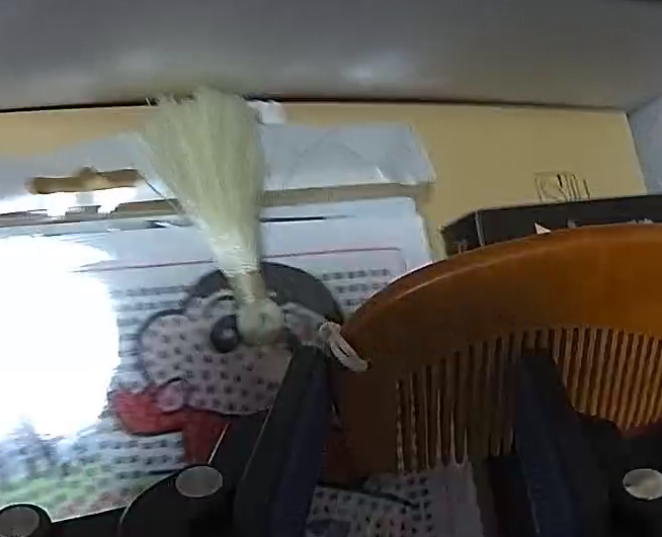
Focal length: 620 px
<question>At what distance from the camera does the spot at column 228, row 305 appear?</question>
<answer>Close to 143 mm.</answer>
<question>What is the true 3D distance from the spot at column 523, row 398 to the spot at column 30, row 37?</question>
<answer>Estimated: 124 mm.</answer>
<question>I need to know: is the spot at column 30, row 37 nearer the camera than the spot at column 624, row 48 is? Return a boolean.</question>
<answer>True</answer>
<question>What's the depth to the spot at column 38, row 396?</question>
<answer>Around 129 mm.</answer>
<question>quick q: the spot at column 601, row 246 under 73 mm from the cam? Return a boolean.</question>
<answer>False</answer>
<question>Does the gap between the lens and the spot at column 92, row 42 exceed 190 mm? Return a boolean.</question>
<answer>False</answer>
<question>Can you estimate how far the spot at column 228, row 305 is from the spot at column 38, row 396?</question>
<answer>That's roughly 50 mm.</answer>
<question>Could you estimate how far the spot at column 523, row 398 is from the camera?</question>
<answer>I'd estimate 107 mm.</answer>
